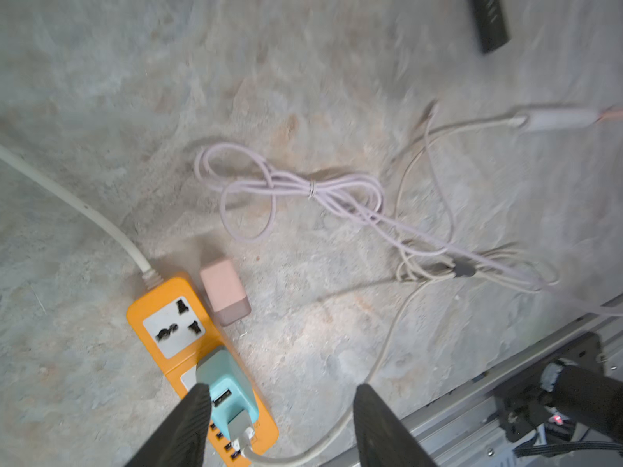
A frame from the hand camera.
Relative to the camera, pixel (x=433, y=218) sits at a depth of 311 mm.
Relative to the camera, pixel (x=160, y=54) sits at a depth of 203 mm.
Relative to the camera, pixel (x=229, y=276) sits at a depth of 188 mm.
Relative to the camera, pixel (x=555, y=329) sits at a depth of 397 mm.
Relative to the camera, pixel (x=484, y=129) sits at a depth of 339 mm.
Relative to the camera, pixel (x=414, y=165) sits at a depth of 301 mm.
